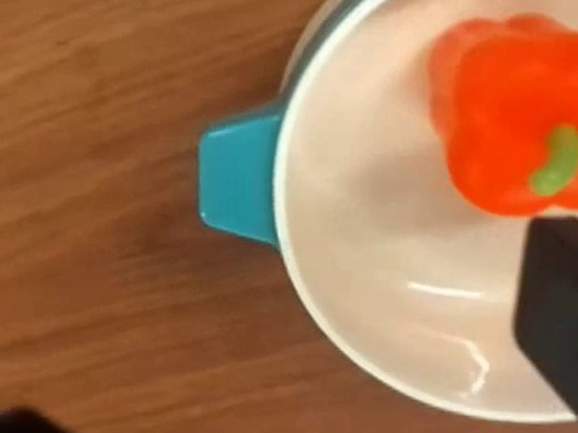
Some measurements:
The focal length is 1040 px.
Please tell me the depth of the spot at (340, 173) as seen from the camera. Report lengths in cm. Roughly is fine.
33cm
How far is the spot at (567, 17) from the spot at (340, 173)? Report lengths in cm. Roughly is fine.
8cm
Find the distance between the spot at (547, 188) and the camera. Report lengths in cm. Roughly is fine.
26cm
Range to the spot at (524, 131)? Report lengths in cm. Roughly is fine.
27cm
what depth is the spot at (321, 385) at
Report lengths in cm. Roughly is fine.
37cm
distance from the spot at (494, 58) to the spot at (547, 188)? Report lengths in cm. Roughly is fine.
4cm
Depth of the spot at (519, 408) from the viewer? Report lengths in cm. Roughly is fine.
29cm
